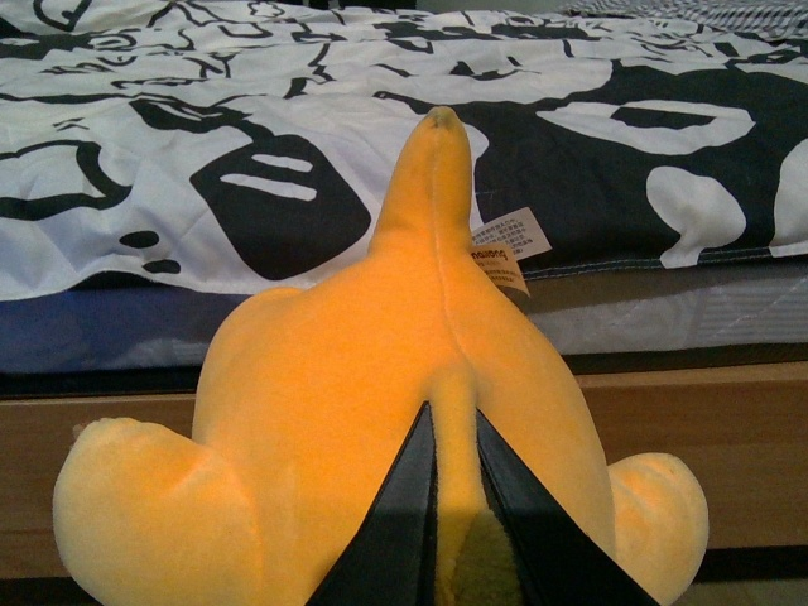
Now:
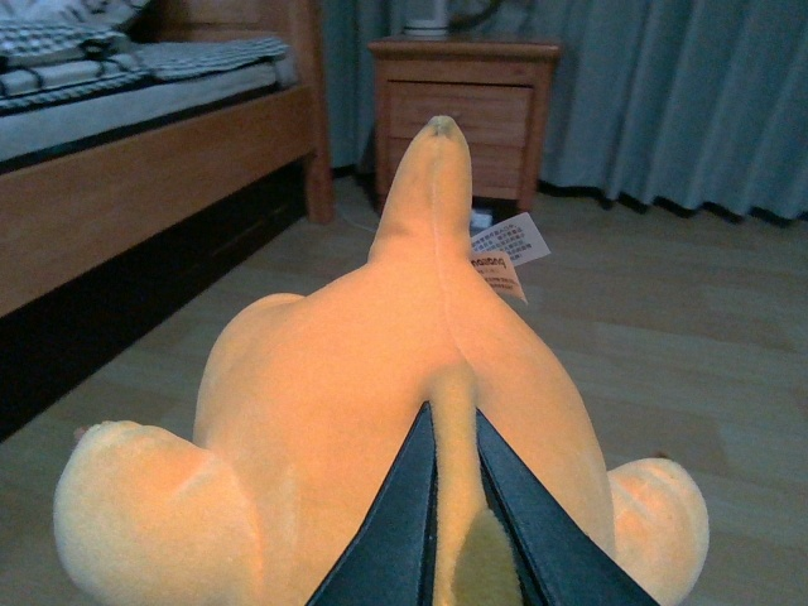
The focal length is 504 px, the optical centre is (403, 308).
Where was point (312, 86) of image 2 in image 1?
hidden
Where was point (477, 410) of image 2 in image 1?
on the gripper
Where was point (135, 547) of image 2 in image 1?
moved
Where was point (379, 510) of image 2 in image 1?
on the gripper
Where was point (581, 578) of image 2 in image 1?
on the gripper
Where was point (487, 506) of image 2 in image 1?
on the gripper
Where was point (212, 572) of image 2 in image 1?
moved
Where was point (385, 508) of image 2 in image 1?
on the gripper
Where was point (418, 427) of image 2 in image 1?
on the gripper
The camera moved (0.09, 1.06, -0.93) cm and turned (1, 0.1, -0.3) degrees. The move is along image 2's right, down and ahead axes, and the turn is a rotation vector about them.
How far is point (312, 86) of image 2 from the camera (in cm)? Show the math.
Match in image 1: hidden, so can't triangulate
Estimated depth ≈ 129.7 cm
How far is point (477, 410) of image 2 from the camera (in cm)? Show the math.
Match in image 1: it moves with the camera, so can't triangulate
Estimated depth ≈ 9.2 cm
